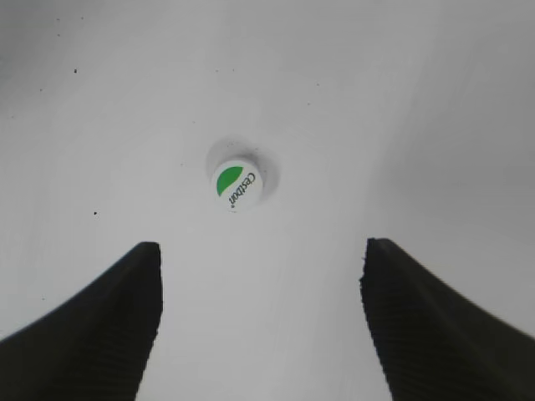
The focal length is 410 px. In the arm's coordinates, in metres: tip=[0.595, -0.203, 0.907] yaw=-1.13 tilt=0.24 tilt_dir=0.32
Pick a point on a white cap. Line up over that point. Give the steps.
White cap: pixel (236, 180)
Where the gripper would land: (255, 190)
Gap right in the picture ≈ -0.011 m
Gap up in the picture ≈ 0.006 m
Picture right, in the arm's axes = (cos(yaw), sin(yaw)) = (cos(-1.13), sin(-1.13)) = (0.427, -0.904)
Picture up, in the arm's axes = (-sin(yaw), cos(yaw)) = (0.904, 0.427)
Move = gap right × picture right + gap up × picture up = -0.011 × (0.427, -0.904) + 0.006 × (0.904, 0.427) = (0.001, 0.013) m
Target = tip + move = (0.595, -0.203) + (0.001, 0.013) = (0.596, -0.190) m
Distance to move = √(0.001² + 0.013²) = 0.013 m
Lined up to begin with (within 0.02 m)? 0.013 < 0.02, so yes
